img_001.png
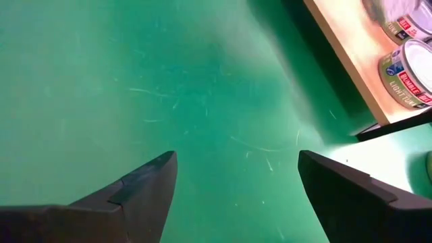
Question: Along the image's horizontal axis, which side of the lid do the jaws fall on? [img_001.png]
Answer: left

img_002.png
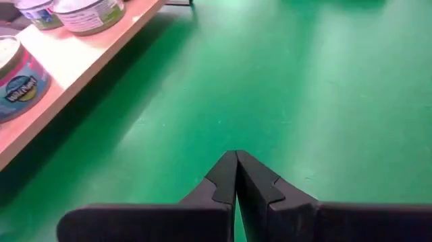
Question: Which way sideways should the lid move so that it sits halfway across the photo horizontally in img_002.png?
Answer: right

